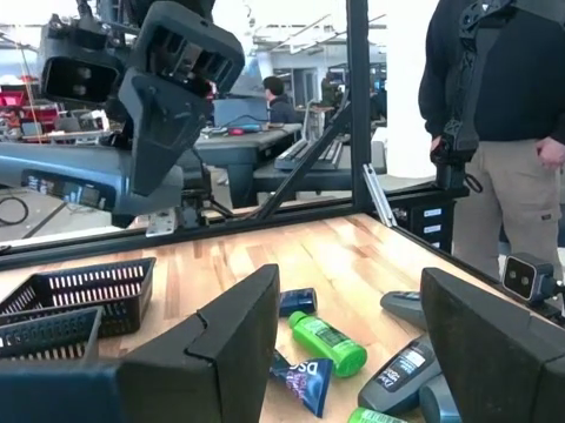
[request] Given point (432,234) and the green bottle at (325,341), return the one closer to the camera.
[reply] The green bottle at (325,341), it seems.
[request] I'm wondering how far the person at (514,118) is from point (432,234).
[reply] Somewhere around 33.0cm.
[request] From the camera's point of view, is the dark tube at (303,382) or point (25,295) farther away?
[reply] Farther: point (25,295)
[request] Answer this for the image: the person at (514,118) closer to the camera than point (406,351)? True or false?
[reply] False.
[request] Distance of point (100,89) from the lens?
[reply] Point (100,89) sits about 27.4cm away.
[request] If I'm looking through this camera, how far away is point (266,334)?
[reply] The depth is 9.0cm.
